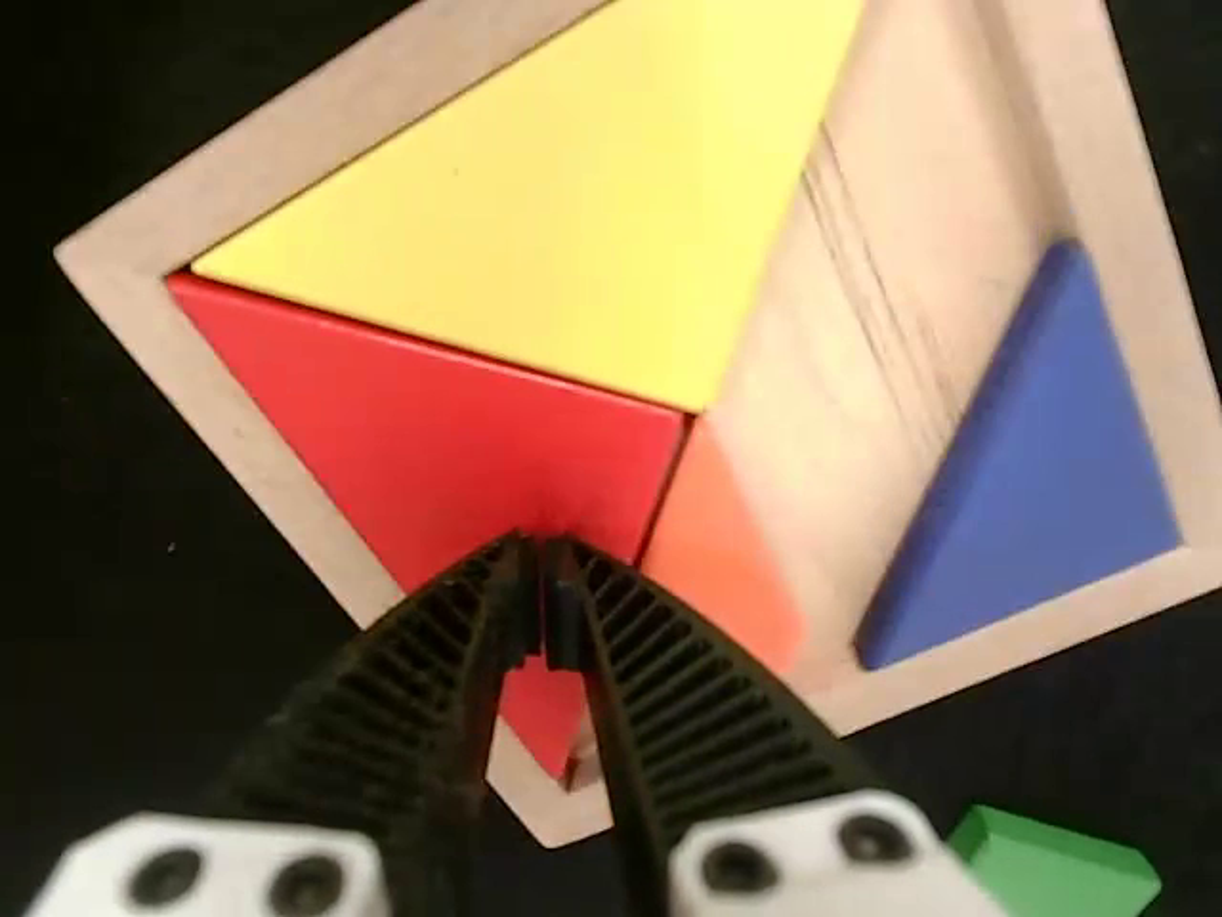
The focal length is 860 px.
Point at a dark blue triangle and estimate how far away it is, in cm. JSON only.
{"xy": [1039, 470], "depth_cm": 11.8}
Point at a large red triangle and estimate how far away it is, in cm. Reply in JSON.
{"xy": [419, 430], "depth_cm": 11.4}
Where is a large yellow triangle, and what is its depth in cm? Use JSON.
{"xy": [571, 213], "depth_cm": 10.1}
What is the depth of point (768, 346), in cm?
11.4
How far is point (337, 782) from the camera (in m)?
0.083
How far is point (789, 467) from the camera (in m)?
0.122
